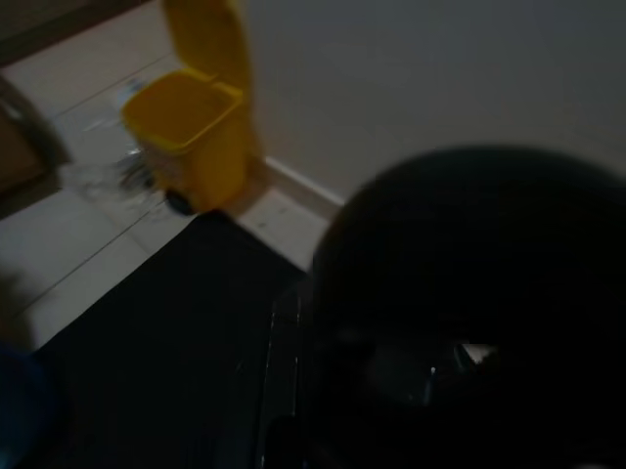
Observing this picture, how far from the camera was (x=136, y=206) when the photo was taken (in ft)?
3.709

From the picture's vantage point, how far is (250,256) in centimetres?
103.2

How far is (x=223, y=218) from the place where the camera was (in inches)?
43.39

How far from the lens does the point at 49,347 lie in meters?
0.893

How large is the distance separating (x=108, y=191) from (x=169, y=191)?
21.2 centimetres

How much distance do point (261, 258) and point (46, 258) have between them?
1.842ft

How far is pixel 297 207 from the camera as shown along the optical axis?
113.3 centimetres

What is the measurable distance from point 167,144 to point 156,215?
0.302 metres

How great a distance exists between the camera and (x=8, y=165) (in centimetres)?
105.0

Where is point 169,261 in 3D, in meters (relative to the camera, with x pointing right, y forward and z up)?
(-0.380, 1.023, -0.070)

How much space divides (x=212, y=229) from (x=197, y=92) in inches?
14.14

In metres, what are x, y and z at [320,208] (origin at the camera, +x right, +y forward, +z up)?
(0.008, 1.080, 0.069)

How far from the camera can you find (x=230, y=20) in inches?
31.99

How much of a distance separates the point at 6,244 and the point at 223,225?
1.884ft

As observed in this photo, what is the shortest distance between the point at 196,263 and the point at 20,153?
1.850 ft

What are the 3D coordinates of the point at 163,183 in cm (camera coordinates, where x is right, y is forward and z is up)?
(-41.5, 107.4, 13.8)

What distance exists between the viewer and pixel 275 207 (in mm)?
1134

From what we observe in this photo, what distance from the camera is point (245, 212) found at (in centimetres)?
112.3
